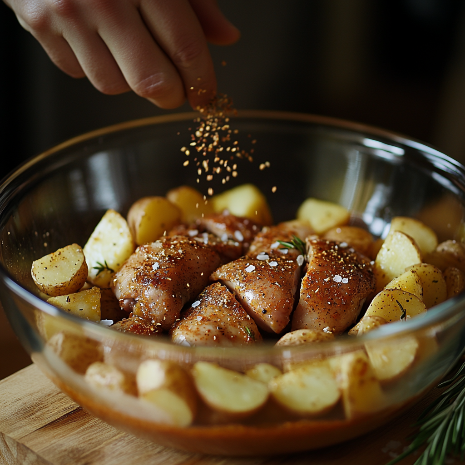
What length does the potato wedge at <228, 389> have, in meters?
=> 0.040
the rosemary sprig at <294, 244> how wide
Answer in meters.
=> 0.009
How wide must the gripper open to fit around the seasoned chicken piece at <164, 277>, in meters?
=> 0.049
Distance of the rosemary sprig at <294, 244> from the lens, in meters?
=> 0.566
